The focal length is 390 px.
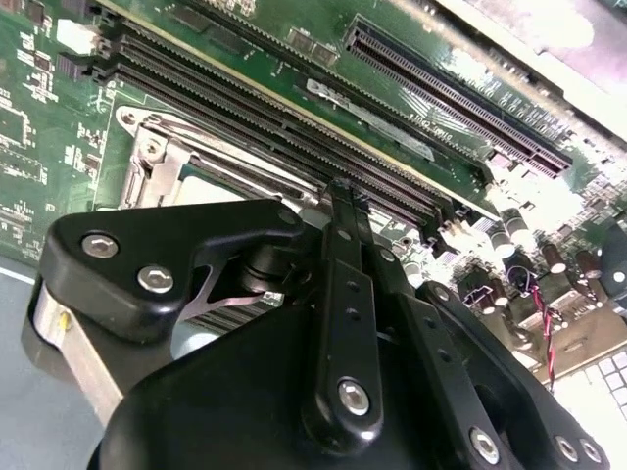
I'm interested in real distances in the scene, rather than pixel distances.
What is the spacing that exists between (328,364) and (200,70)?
0.111m

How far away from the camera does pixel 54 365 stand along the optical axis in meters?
0.081

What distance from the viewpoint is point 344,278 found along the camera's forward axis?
0.092m

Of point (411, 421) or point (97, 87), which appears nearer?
point (411, 421)

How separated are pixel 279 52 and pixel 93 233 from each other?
0.082 metres

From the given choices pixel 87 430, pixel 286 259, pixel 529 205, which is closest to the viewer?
pixel 286 259

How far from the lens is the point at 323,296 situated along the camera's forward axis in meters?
0.085

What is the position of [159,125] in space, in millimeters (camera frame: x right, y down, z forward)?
(-58, -41, 146)

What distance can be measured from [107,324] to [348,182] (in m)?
0.105

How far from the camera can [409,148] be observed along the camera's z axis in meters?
0.123

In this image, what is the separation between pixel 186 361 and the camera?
2.51 inches

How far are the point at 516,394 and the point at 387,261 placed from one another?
0.049 m

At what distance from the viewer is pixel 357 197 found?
152mm

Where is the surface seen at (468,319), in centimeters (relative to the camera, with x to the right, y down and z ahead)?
(4.5, 2.5, 11.1)

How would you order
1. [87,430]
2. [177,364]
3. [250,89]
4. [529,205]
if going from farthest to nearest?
1. [87,430]
2. [529,205]
3. [250,89]
4. [177,364]

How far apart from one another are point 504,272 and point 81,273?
0.175 metres

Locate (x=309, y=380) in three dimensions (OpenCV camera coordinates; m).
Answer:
(0.000, 0.025, 0.066)

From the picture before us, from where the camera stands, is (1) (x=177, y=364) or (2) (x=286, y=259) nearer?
(1) (x=177, y=364)

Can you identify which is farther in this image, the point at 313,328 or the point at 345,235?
the point at 345,235

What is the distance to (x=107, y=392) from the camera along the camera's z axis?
0.065 meters

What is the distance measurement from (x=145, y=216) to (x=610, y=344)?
18.2 cm

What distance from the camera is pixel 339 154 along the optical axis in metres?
0.146

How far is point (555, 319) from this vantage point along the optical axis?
17.7 cm
